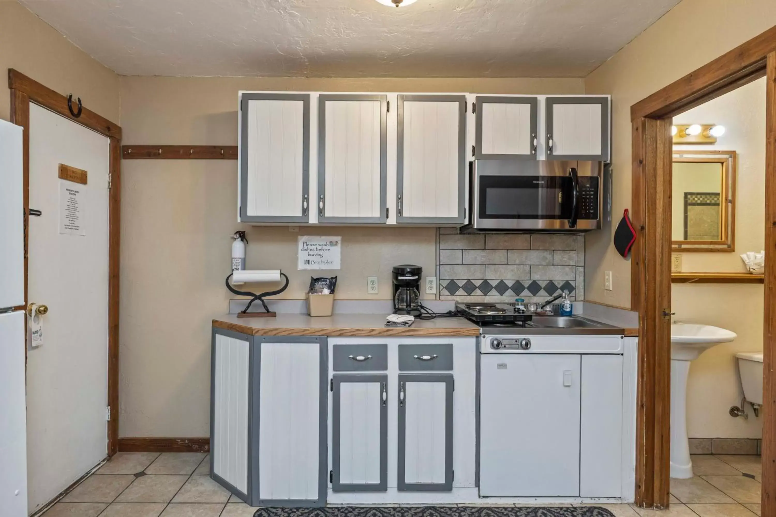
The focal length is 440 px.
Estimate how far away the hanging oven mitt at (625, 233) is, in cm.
236.9
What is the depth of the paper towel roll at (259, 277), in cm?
266.4
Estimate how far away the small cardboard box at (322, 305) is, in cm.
268.6
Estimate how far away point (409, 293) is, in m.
2.738
